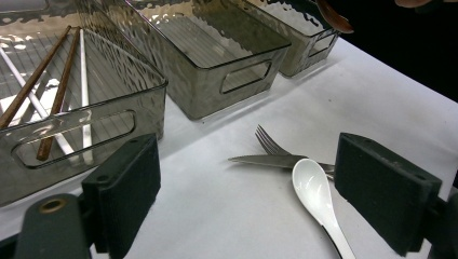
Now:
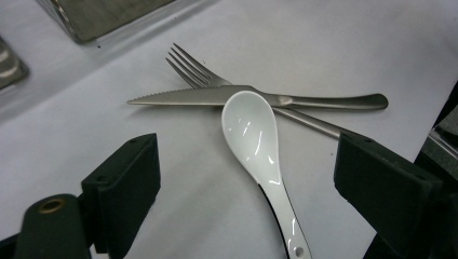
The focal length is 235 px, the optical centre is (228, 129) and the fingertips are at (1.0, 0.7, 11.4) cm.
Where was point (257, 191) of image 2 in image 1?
[320, 232]
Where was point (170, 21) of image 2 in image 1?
[246, 109]
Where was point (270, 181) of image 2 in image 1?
[330, 224]
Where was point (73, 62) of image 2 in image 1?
[188, 131]
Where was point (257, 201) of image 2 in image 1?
[320, 240]
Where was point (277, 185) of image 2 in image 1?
[335, 227]
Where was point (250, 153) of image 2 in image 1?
[312, 203]
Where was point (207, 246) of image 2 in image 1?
out of view
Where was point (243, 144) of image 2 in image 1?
[307, 195]
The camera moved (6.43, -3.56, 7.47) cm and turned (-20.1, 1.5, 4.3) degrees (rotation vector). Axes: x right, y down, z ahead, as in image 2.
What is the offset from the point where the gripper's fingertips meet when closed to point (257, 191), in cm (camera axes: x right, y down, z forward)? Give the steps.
Match in image 1: (320, 232)
Lens distortion: small
Corrected for the turn = (320, 232) rotated by (20.1, -1.5, -4.3) degrees = (310, 137)
Shift in y = 137 - 191 = -54 px
Pixels from centre = 137 - 129 = 8 px
Depth = (focal length * move down - pixels from centre * move ahead) / shift = (235 * (-3.56) - 8 * 7.47) / (-54) = (-836.6 - 59.76) / (-54) = -896.36 / (-54) = 16.6 cm
Right of the camera = (x - centre x) * depth / focal length = (257 - 228) * 16.6 / 235 = 2.0 cm
Down from the camera = (y - centre y) * depth / focal length = (191 - 129) * 16.6 / 235 = 4.4 cm
From the fingertips = (right, down, depth) - fingertips = (2.0, 4.4, 16.6) - (1.0, 0.7, 11.4) = (1.0, 3.7, 5.2) cm
Between the fingers? no
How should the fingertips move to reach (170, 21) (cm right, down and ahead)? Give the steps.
Match in image 1: (246, 109)
Lens distortion: small
Corrected for the turn = (246, 109) rotated by (20.1, -1.5, -4.3) degrees = (236, 19)
Shift in x = 236 - 170 = 66 px
Pixels from centre = 236 - 228 = 8 px
Depth = (focal length * move right - pixels from centre * move ahead) / shift = (235 * 6.43 - 8 * 7.47) / 66 = (1511.05 - 59.76) / 66 = 1451.29 / 66 = 22.0 cm
Right of the camera ~ -5.5 cm
Down from the camera ~ -10.3 cm
From the fingertips = (right, down, depth) - fingertips = (-5.5, -10.3, 22.0) - (1.0, 0.7, 11.4) = (-6.5, -11.0, 10.6) cm
Between the fingers? no
